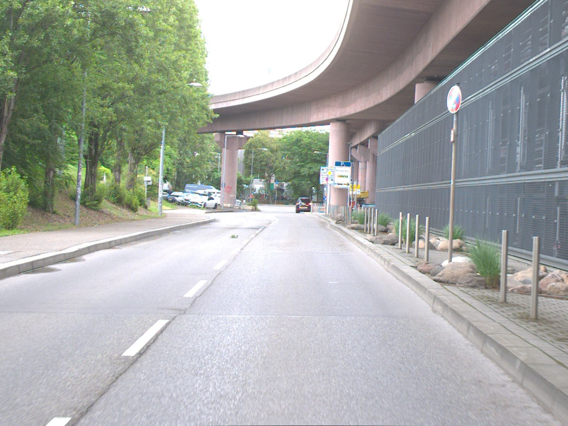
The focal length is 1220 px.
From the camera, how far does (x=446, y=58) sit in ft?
195

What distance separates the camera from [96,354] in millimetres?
11181

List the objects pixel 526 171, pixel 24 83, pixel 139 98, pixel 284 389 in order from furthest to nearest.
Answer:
1. pixel 139 98
2. pixel 24 83
3. pixel 526 171
4. pixel 284 389

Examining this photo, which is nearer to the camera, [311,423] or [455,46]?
[311,423]

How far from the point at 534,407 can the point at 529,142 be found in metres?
21.3

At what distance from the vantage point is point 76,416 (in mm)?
8161

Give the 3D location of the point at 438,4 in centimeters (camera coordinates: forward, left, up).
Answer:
(5767, -733, 985)

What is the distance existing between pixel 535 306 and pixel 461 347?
135 inches

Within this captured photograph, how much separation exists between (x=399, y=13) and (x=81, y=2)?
28.9m

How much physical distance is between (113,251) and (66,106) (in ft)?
53.2

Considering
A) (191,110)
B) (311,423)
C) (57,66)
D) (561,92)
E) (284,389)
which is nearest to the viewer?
(311,423)

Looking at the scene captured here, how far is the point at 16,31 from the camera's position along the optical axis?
122 ft

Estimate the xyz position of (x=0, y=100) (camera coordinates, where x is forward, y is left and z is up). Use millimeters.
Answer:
(38512, 8958, 3537)

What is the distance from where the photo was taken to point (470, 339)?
12.7 meters

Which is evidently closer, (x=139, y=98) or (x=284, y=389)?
(x=284, y=389)

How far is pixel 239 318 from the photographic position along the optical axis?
1448cm

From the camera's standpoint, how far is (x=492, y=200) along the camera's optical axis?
3519 cm

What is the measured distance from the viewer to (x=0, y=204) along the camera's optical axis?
3947cm

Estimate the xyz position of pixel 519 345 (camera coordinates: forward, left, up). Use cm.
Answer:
(1069, -207, -116)

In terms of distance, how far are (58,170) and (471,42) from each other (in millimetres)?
18347

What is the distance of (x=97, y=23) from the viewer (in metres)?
42.5

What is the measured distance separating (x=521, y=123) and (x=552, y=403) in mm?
22830

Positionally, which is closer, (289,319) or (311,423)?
(311,423)
